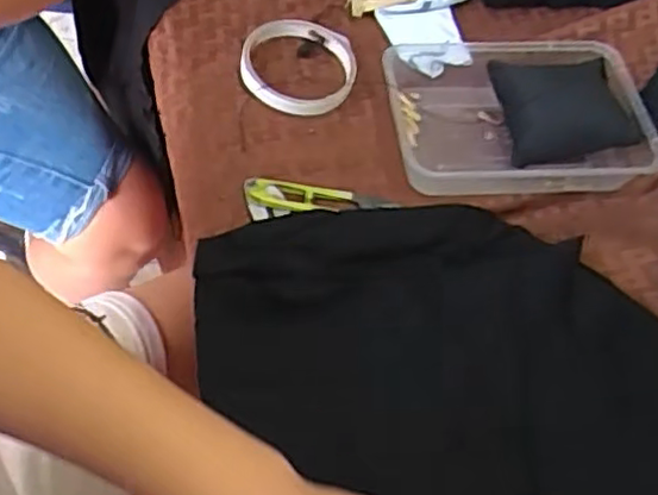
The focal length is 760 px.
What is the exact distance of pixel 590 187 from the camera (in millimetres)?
543

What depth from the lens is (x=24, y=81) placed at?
69.4 centimetres

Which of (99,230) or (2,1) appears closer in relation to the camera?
(2,1)

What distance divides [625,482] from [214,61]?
375mm

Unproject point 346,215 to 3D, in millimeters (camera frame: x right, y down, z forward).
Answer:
(11, -21, 500)

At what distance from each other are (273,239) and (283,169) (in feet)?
0.21

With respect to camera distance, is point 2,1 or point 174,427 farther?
point 2,1

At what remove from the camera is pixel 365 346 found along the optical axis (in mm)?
450

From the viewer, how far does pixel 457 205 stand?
0.53 meters

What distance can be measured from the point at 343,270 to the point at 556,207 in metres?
0.17

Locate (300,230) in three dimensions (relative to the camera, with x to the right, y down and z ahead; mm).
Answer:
(-19, -11, 480)

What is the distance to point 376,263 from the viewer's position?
483mm

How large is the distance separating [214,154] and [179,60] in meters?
0.10

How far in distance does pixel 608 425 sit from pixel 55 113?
53.0 cm

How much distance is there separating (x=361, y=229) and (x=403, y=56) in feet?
0.50

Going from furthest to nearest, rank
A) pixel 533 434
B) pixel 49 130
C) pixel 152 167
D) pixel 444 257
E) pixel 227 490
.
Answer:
pixel 152 167 > pixel 49 130 > pixel 444 257 > pixel 533 434 > pixel 227 490

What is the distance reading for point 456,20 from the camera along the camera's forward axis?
0.63 metres

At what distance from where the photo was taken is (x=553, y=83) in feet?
1.76

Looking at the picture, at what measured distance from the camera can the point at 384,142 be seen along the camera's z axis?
54.0 cm

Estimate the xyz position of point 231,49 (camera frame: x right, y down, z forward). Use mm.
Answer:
(-73, -149, 560)

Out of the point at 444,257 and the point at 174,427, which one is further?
the point at 444,257

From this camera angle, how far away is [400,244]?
49.7 centimetres

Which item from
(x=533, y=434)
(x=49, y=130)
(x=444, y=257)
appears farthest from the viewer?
(x=49, y=130)
